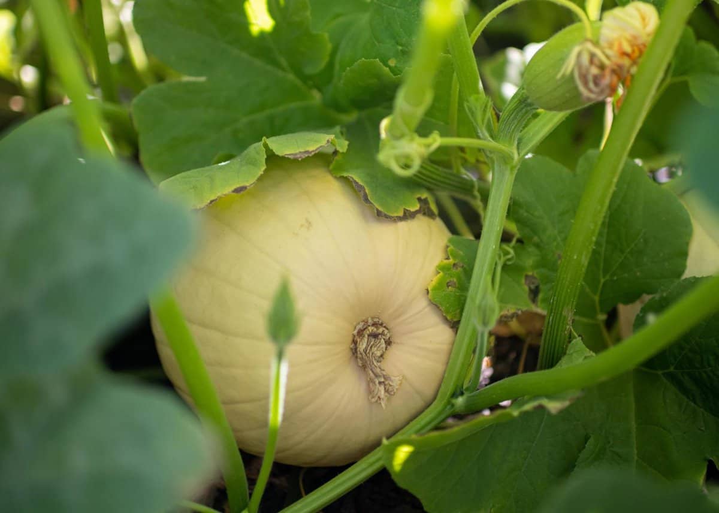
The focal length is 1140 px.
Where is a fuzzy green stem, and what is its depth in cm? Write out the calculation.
Pixel: (480, 280)
Opposite edges: (448, 398), (506, 163)
Apparent size = √((506 − 448)² + (398 − 163)²) = 242 px
Real size ≈ 16.1 cm
Distance = focal length × real size / apparent size = 1140 × 16.1 / 242 = 75.8 cm
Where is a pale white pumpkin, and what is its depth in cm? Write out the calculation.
Pixel: (332, 307)
Opposite edges: (263, 175), (369, 449)
Apparent size = √((369 − 263)² + (449 − 175)²) = 294 px
Real size ≈ 20.2 cm
Distance = focal length × real size / apparent size = 1140 × 20.2 / 294 = 78.3 cm
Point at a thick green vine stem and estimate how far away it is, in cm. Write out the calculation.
Pixel: (202, 394)
Opposite edges: (161, 293), (245, 506)
Apparent size = √((245 − 161)² + (506 − 293)²) = 229 px
Real size ≈ 13.2 cm
Distance = focal length × real size / apparent size = 1140 × 13.2 / 229 = 65.7 cm
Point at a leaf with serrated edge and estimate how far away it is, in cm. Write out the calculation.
Pixel: (244, 168)
Opposite edges: (171, 195), (338, 136)
Apparent size = √((338 − 171)² + (195 − 136)²) = 177 px
Real size ≈ 11.7 cm
Distance = focal length × real size / apparent size = 1140 × 11.7 / 177 = 75.4 cm
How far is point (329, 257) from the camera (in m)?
0.771
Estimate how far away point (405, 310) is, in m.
0.802
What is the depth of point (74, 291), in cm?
49.2
